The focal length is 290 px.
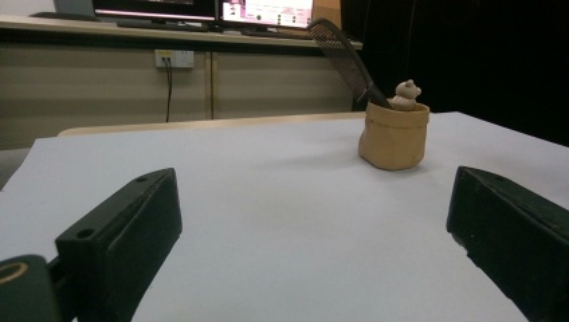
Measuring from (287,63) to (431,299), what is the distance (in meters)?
1.520

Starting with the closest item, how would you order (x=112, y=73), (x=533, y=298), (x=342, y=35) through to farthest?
(x=533, y=298)
(x=342, y=35)
(x=112, y=73)

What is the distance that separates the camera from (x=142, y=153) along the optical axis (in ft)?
1.157

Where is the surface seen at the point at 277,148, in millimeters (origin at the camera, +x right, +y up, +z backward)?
(-11, 18, -401)

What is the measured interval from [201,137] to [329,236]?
24.6 cm

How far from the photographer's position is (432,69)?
3.814 ft

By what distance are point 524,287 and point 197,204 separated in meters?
0.246

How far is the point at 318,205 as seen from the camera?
0.943 ft

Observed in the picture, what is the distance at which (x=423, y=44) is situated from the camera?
1.180 metres

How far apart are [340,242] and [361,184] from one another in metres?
0.108

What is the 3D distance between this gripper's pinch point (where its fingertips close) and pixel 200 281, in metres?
0.129

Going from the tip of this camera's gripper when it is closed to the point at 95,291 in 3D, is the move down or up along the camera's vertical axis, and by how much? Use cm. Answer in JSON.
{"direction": "down", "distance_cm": 1.9}

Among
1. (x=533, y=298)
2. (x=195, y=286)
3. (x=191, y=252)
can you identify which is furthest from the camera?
(x=191, y=252)

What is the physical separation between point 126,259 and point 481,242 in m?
0.093

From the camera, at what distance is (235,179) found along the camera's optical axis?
31.9cm

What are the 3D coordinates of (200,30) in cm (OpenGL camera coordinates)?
(-43.5, 67.8, -149.8)

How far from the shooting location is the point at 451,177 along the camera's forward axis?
14.43 inches

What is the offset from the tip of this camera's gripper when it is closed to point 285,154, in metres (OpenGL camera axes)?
(-0.009, 0.016, -0.272)

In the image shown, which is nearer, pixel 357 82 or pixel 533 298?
pixel 533 298

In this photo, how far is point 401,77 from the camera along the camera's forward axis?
129.0 cm

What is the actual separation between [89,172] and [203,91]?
4.089 feet

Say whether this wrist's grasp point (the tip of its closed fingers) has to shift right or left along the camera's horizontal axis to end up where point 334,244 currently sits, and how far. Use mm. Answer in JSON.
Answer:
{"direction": "right", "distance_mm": 32}

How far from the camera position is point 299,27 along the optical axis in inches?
73.66

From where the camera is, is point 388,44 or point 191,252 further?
point 388,44

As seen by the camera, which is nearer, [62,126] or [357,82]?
[357,82]

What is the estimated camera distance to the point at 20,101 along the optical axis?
46.71 inches

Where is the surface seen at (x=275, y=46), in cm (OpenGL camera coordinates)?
(-4.5, 57.7, -145.8)
